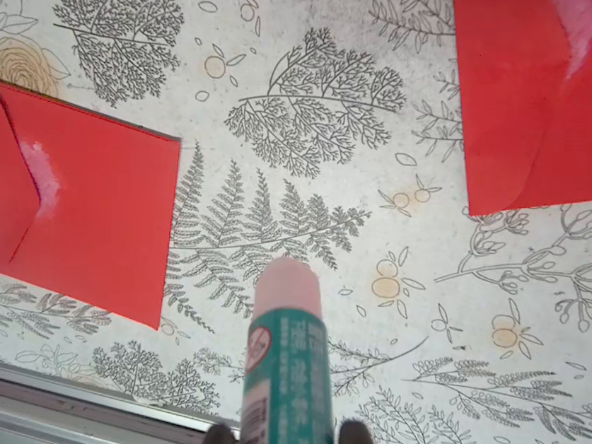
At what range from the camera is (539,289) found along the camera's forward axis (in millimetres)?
202

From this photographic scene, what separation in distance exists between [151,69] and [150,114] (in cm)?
1.8

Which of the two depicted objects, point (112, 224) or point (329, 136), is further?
point (112, 224)

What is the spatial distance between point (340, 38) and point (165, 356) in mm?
178

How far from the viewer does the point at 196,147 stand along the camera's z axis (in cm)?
19.7

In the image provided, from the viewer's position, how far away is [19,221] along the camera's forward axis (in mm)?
232

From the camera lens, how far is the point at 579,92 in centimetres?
16.1

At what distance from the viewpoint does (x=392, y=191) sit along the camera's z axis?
19.3cm

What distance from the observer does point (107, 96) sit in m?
0.19

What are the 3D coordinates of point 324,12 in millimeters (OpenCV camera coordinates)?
(10, -70, 165)

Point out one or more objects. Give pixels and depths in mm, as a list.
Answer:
- glue stick [283,356]: 94 mm

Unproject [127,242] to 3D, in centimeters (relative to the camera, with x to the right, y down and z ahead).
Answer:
(-8.1, 0.8, 22.6)

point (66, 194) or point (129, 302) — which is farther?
point (129, 302)

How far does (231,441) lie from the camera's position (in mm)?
89

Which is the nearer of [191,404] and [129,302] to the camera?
[129,302]

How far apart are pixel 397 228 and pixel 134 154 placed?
0.380 ft

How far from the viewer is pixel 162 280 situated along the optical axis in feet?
0.77
